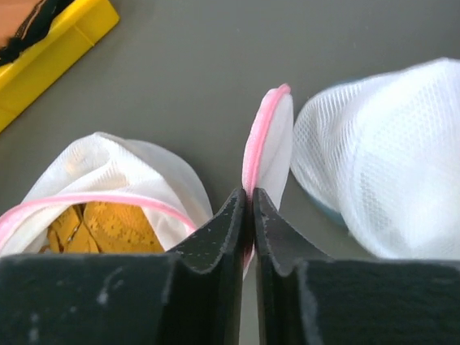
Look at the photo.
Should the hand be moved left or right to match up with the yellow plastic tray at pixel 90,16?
left

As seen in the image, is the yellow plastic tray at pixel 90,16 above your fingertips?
yes

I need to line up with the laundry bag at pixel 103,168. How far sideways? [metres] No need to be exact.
0.12 m left

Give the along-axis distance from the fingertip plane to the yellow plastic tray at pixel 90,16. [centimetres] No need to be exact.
approx. 27 cm

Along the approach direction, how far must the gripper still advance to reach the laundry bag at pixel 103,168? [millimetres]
approx. 70 mm

